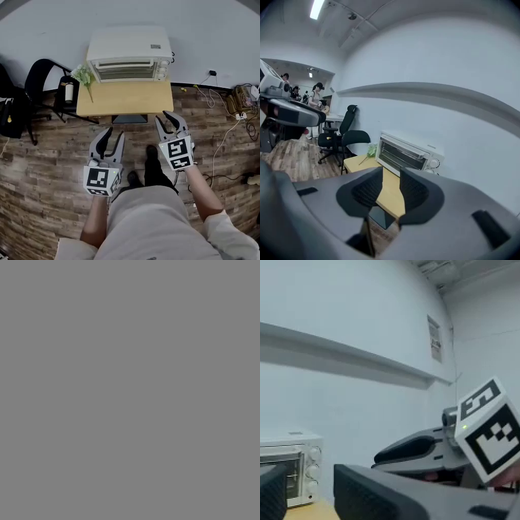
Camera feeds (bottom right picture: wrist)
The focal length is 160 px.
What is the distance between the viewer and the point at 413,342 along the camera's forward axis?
1.708m

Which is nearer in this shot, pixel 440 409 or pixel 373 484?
pixel 373 484

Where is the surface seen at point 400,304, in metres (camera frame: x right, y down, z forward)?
(0.148, -0.830, 1.566)

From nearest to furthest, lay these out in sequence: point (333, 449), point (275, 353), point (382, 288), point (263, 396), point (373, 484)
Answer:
1. point (373, 484)
2. point (263, 396)
3. point (275, 353)
4. point (333, 449)
5. point (382, 288)

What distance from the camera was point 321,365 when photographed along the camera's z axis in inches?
38.46

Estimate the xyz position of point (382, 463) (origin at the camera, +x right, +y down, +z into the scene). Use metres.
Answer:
(-0.006, 0.104, 0.227)

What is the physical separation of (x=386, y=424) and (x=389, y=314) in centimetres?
98.2

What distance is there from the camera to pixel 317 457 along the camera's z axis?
473mm

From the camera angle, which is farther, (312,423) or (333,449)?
(333,449)

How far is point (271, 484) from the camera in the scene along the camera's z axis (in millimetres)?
73

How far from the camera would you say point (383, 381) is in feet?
4.903

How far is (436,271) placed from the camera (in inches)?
90.63

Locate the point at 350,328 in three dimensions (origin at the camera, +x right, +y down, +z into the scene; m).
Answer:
(-0.234, -0.407, 0.994)

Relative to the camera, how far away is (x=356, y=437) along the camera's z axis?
122.1 centimetres

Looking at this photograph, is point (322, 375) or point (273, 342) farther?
point (322, 375)

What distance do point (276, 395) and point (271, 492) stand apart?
0.847m

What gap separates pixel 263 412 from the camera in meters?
0.657

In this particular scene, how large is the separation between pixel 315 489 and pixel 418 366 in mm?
1518

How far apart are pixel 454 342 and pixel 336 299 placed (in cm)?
238.8

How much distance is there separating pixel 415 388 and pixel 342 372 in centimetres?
109.6

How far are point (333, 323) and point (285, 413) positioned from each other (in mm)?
619

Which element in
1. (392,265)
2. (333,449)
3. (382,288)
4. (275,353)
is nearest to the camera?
(275,353)

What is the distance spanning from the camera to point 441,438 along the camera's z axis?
22.8 centimetres
